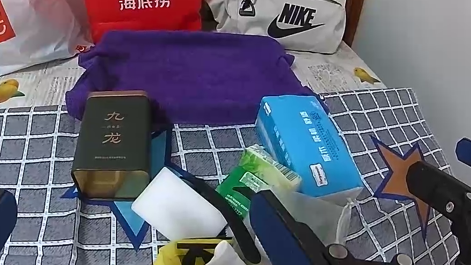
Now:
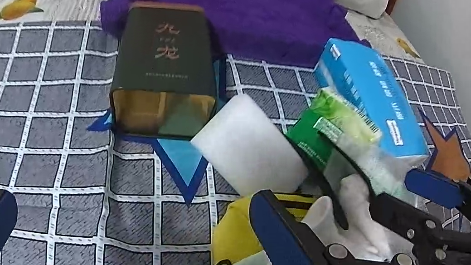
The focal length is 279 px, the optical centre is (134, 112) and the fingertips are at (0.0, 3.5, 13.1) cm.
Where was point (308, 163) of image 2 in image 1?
[229, 213]
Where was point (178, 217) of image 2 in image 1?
[129, 259]
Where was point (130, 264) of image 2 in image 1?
out of view
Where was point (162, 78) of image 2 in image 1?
[107, 160]
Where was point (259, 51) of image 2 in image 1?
[204, 116]
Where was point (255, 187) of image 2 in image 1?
[182, 236]
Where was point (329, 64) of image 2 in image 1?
[264, 120]
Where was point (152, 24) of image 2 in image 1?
[103, 113]
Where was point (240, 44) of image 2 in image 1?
[186, 113]
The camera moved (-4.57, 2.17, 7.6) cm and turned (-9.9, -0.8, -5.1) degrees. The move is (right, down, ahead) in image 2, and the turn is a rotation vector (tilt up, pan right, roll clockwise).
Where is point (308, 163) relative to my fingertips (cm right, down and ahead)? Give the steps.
Match in image 1: (229, 213)
Lens distortion: too large to triangulate
Estimated depth ≈ 18.1 cm
Right of the camera ≈ 13.3 cm
Down from the camera ≈ 3.9 cm
Offset = (right, down, depth) − fingertips = (13.3, 3.9, 18.1) − (0.0, 3.5, 13.1) = (13.3, 0.4, 5.0) cm
Would the fingertips close on that exact spot? no
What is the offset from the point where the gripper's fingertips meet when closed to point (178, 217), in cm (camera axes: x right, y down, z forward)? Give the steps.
Match in image 1: (129, 259)
Lens distortion: too large to triangulate
Estimated depth ≈ 19.7 cm
Right of the camera ≈ 3.3 cm
Down from the camera ≈ 7.9 cm
Offset = (right, down, depth) − fingertips = (3.3, 7.9, 19.7) − (0.0, 3.5, 13.1) = (3.3, 4.4, 6.6) cm
Would the fingertips close on that exact spot? no
